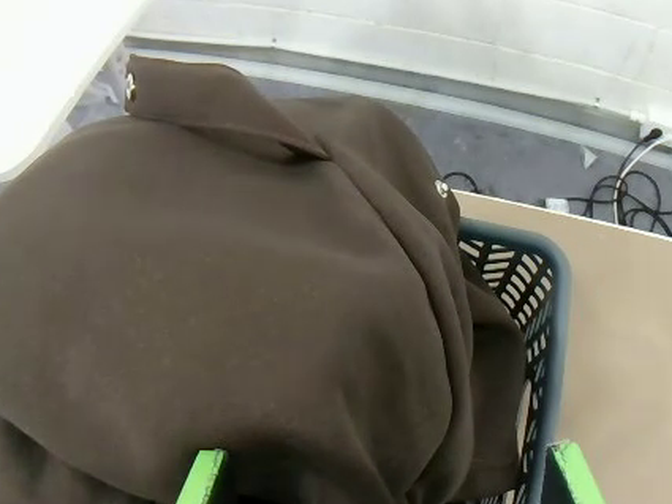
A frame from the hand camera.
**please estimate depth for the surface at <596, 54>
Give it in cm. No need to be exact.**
~135 cm

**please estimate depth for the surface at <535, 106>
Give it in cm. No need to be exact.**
~158 cm

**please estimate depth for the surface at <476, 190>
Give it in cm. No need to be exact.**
~153 cm

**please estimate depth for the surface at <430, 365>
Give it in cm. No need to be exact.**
~18 cm

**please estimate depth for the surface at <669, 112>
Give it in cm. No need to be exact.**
~140 cm

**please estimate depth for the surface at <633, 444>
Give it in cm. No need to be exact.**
~36 cm

